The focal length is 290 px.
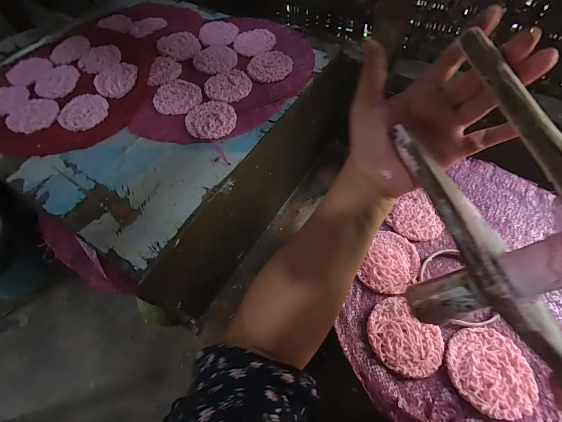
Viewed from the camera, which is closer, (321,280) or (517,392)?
(321,280)

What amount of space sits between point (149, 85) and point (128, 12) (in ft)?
0.912

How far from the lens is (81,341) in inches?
50.97

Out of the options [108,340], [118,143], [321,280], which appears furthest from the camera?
[108,340]

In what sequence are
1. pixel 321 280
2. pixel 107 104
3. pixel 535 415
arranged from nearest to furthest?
pixel 321 280
pixel 535 415
pixel 107 104

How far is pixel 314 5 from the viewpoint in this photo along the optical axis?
2.338 ft

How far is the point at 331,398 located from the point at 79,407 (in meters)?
1.153

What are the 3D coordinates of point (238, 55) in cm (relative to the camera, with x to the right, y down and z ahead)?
(-8.0, -29.0, 54.5)

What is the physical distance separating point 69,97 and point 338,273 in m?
0.546

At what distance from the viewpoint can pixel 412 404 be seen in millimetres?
284

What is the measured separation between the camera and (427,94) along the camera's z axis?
0.237 meters

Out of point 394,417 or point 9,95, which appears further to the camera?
point 9,95

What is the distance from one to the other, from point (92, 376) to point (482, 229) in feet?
4.716

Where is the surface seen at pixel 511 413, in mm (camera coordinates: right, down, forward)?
(214, 188, 270)

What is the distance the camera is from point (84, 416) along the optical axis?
3.654 ft

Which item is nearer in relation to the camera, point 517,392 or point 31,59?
point 517,392

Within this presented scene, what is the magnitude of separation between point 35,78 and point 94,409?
1.219 metres

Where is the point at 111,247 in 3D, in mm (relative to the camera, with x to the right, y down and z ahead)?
(-208, 45, 358)

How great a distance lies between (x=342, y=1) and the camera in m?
0.675

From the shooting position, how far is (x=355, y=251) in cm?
25.5

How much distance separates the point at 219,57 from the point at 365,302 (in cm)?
48.3

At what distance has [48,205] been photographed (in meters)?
0.389

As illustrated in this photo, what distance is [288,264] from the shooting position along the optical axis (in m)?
0.247
